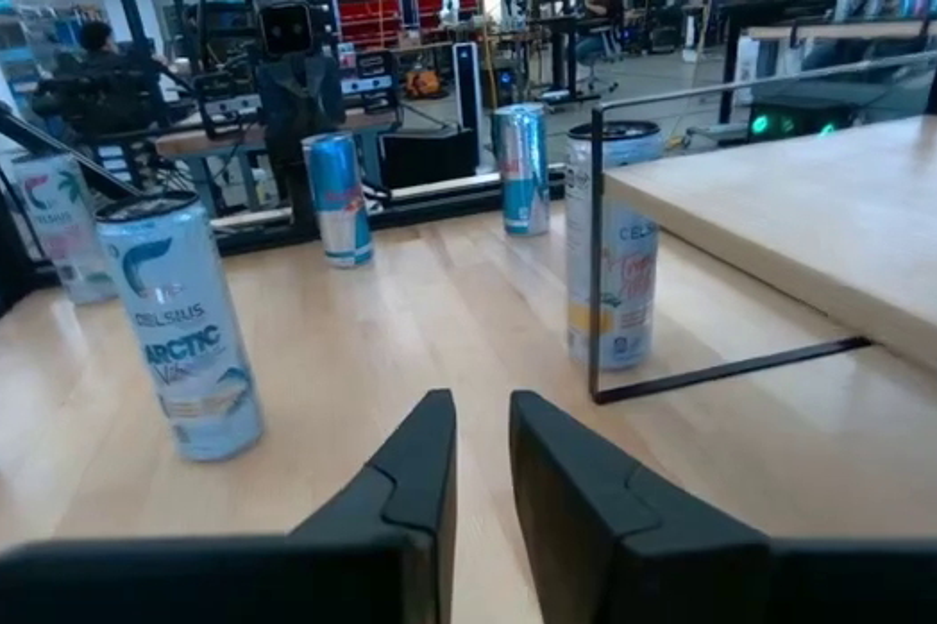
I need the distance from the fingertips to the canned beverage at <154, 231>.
23.4 cm
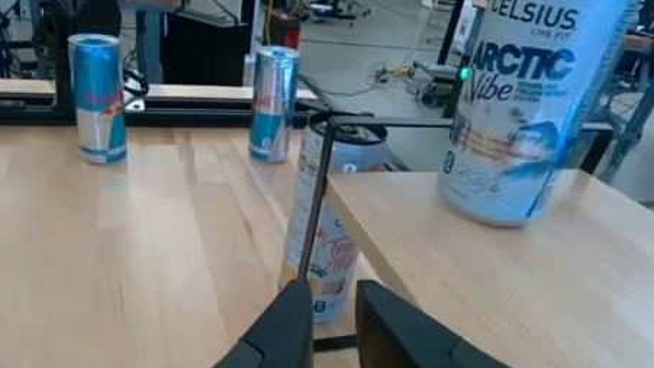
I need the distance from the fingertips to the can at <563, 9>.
16.1 cm
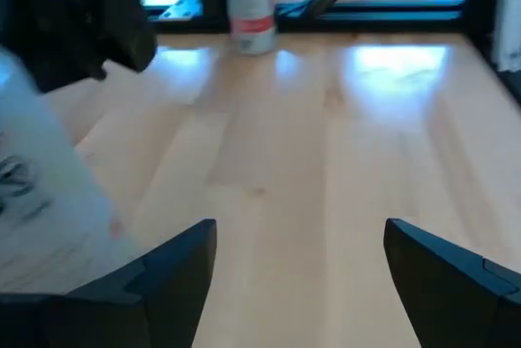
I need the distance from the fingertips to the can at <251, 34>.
35.0 cm
